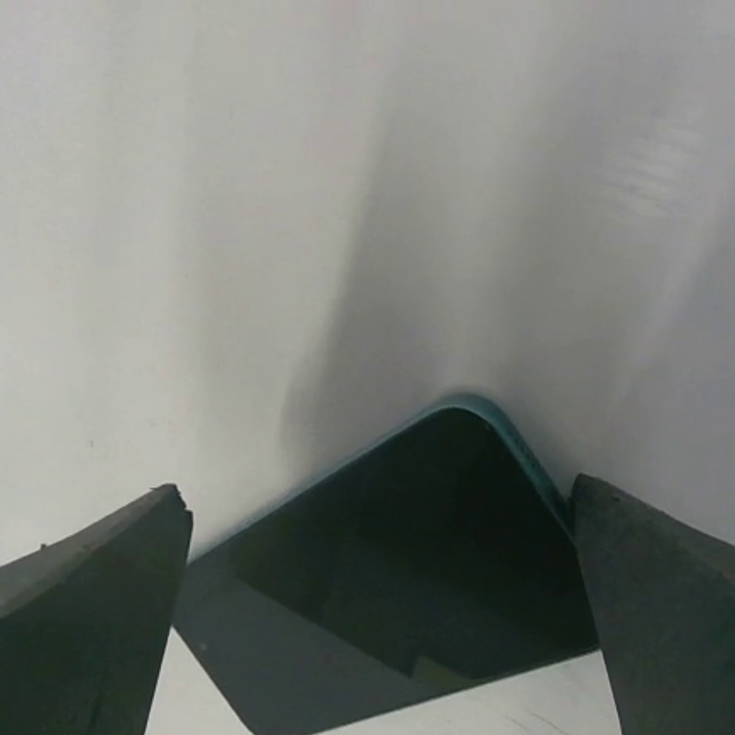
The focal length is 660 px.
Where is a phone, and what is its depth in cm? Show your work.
Location: (415, 576)
Edges: (317, 481), (450, 692)
Span in the image = √((450 - 317)² + (692 - 481)²) = 249 px
True span ≈ 6.9 cm
Depth = focal length · true span / span in the image = 660 · 6.9 / 249 = 18.3 cm
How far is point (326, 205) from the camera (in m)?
0.151
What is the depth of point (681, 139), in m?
0.115
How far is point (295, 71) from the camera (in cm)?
14.3
